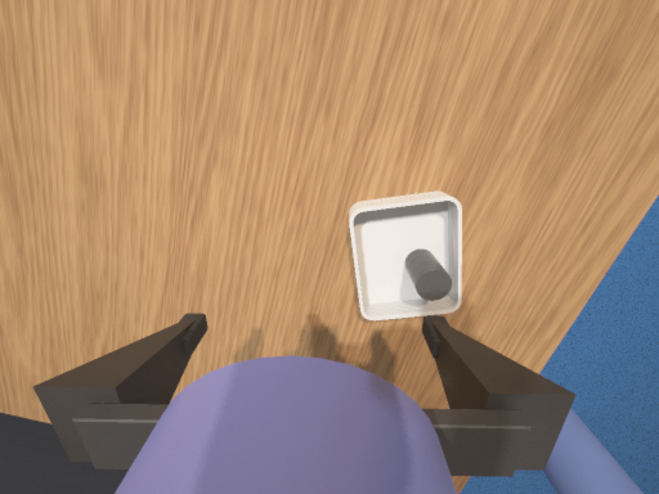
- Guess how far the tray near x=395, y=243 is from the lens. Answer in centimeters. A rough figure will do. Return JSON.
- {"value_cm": 26}
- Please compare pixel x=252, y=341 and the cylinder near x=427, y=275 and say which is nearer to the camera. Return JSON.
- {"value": "cylinder near x=427, y=275"}
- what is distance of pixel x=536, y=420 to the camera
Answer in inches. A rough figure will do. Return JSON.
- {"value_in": 3}
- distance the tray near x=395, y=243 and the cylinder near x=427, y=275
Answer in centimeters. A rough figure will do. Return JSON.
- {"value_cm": 5}
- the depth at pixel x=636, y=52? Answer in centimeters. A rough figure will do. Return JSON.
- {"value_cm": 21}
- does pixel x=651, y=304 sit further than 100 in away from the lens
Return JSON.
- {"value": false}
